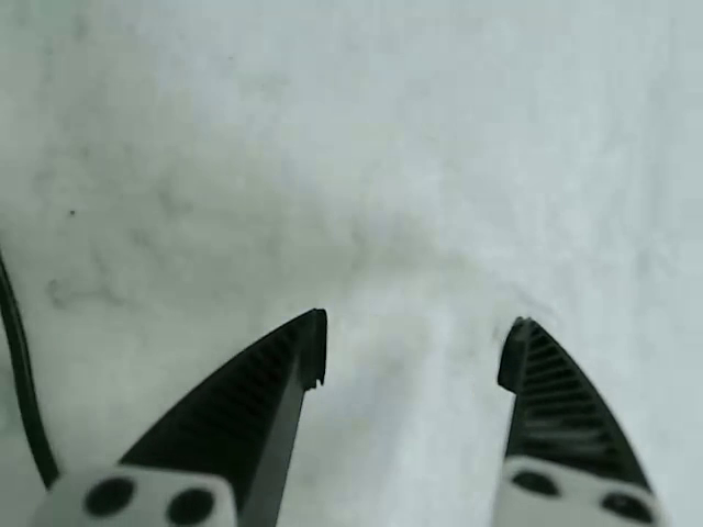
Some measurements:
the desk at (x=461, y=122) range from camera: 0.156 m
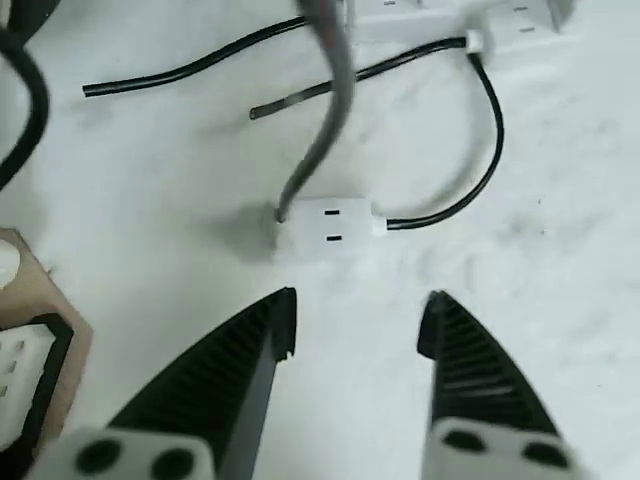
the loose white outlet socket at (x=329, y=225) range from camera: 0.221 m
